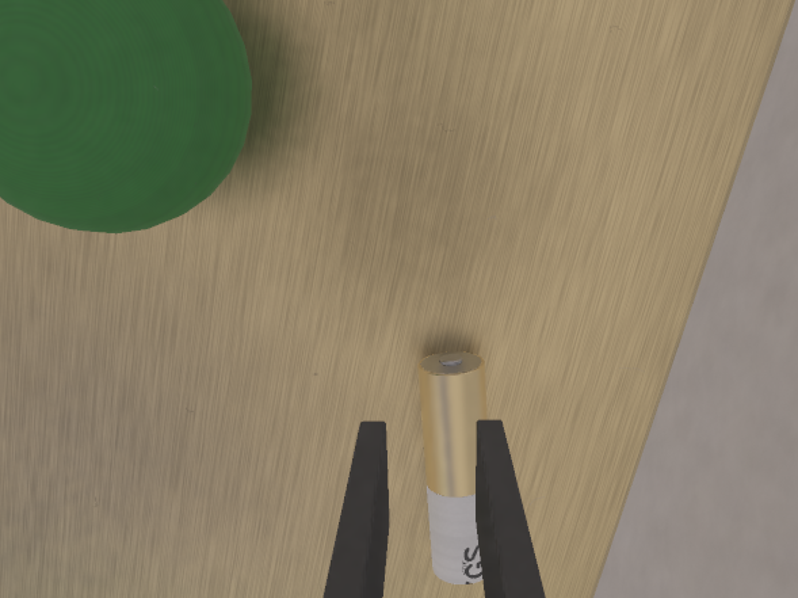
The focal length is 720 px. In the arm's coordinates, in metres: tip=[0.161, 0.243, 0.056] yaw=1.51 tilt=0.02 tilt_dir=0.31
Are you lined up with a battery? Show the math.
Battery: at (453, 460)
Going straight down, the gripper lands at: (427, 338)
Gap right in the image ≈ 0.006 m
Gap up in the image ≈ -0.029 m
Image right, in the arm's axes = (cos(yaw), sin(yaw)) = (cos(1.51), sin(1.51)) = (0.061, 0.998)
Image up, in the arm's axes = (-sin(yaw), cos(yaw)) = (-0.998, 0.061)
Move = gap right * image right + gap up * image up = 0.006 * (0.061, 0.998) + (-0.029) * (-0.998, 0.061) = (0.029, 0.004) m
New position = tip + move = (0.161, 0.243) + (0.029, 0.004) = (0.190, 0.247) m
Distance to move = sqrt(0.029^2 + 0.004^2) = 0.029 m
Lined up (within 0.02 m)? 0.029 >= 0.02, so no
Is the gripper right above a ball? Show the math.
Ball: at (90, 103)
Going straight down, the gripper lands at: (427, 338)
Gap right in the image ≈ -0.059 m
Gap up in the image ≈ 0.066 m
Image right, in the arm's axes = (cos(yaw), sin(yaw)) = (cos(1.51), sin(1.51)) = (0.061, 0.998)
Image up, in the arm's axes = (-sin(yaw), cos(yaw)) = (-0.998, 0.061)
Move = gap right * image right + gap up * image up = -0.059 * (0.061, 0.998) + 0.066 * (-0.998, 0.061) = (-0.069, -0.055) m
New position = tip + move = (0.161, 0.243) + (-0.069, -0.055) = (0.092, 0.188) m
Distance to move = sqrt((-0.069)^2 + (-0.055)^2) = 0.088 m
Lined up (within 0.02 m)? 0.088 >= 0.02, so no
